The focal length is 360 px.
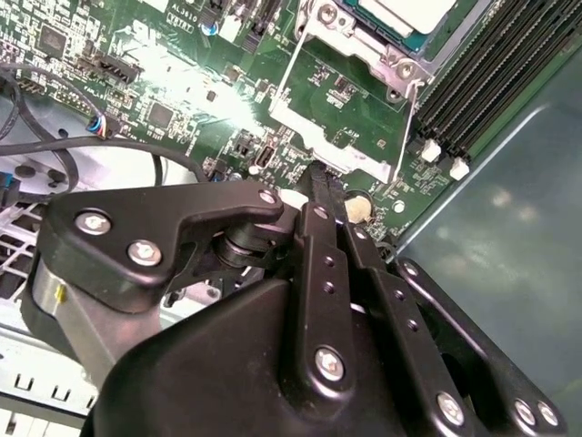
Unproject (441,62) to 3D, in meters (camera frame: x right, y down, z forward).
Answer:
(0.075, -0.076, 0.176)

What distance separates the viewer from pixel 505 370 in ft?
0.29

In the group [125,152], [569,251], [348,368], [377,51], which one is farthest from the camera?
[125,152]

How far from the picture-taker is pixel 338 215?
13.4 centimetres

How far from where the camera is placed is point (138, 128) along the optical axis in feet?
0.65

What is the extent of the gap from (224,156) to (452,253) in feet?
0.45

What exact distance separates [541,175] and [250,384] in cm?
16.8

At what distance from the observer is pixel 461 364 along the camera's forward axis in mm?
98

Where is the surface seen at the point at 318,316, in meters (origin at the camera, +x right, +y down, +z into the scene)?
(0.006, 0.020, 0.073)

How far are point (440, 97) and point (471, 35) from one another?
0.03 meters

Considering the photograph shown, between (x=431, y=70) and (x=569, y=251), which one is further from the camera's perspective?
(x=431, y=70)

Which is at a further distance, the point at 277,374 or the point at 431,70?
the point at 431,70

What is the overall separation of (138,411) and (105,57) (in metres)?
0.18

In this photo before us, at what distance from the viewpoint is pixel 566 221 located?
0.14 meters

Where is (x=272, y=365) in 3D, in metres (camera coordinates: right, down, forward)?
(-0.003, 0.027, 0.065)

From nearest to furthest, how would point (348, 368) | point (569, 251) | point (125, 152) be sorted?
point (348, 368) < point (569, 251) < point (125, 152)

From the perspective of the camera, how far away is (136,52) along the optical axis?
0.18m

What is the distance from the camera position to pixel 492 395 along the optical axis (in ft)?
0.27

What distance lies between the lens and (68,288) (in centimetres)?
6.8

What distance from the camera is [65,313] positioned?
0.07m

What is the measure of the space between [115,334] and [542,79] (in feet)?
0.71

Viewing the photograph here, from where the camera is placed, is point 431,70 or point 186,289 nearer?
point 186,289

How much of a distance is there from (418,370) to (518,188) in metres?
0.14
